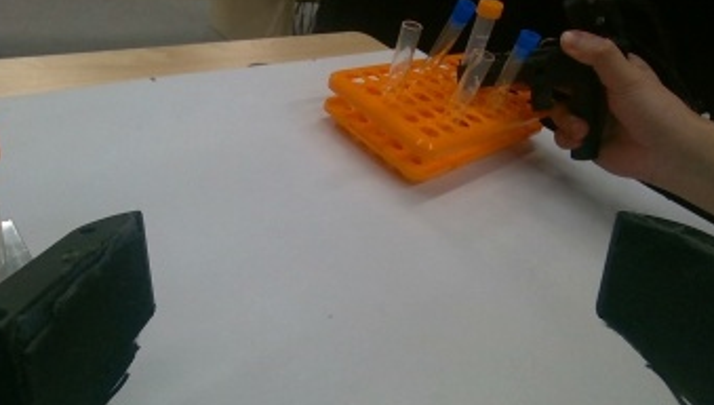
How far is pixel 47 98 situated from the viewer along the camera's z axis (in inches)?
13.54

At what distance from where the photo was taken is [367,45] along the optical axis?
68.7 centimetres

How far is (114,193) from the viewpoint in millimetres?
288

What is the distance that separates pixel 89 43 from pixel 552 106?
186.5cm

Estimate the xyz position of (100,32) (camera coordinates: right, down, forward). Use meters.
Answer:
(-1.058, -0.699, 1.830)

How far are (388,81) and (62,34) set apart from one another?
188.6cm

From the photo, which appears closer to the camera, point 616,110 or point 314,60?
point 616,110

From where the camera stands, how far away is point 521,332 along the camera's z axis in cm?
29.9

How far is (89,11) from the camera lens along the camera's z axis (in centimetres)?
194.6

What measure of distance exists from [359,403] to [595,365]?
0.17 m

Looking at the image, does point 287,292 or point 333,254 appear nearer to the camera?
point 287,292

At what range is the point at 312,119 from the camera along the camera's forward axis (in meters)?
0.43

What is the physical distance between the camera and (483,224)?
38.1 cm

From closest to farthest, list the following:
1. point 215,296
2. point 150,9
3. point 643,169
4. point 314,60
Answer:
point 215,296, point 643,169, point 314,60, point 150,9

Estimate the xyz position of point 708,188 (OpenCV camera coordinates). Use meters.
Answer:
(0.286, -0.011, 0.391)

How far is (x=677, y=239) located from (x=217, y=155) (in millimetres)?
319

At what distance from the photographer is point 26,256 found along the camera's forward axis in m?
0.15

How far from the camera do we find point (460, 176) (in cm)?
43.2

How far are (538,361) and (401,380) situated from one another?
9.6cm

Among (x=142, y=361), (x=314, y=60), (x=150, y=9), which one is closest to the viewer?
(x=142, y=361)

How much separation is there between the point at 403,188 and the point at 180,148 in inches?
7.18

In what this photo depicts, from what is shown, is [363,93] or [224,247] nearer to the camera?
[224,247]

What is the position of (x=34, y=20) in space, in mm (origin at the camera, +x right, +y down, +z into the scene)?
(-1286, -729, 1755)
